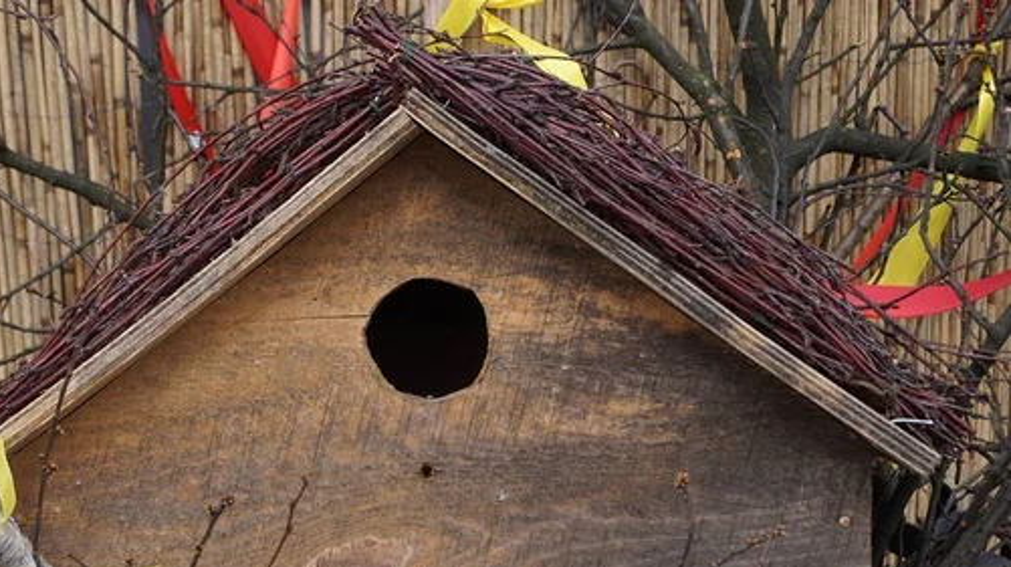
Tell me: the yellow ribbon at x=941, y=192 or the birdhouse at x=451, y=420, which is nearer the camera?
the birdhouse
Report the depth value at the birdhouse roof. Answer in cm. Round it.
71 centimeters
